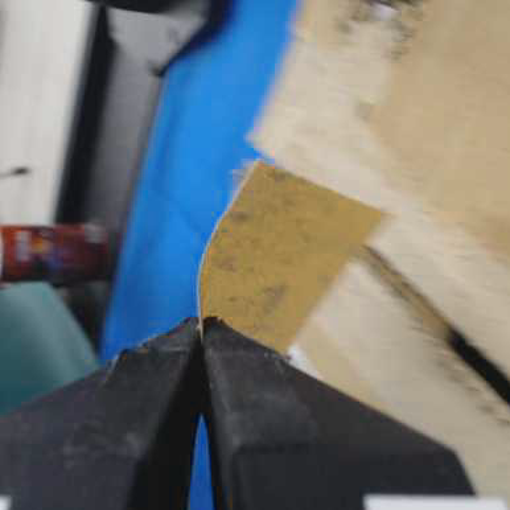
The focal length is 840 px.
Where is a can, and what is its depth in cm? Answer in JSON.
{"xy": [57, 254], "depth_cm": 85.1}
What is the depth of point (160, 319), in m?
0.719
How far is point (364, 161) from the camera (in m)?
0.239
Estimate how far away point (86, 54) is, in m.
0.871
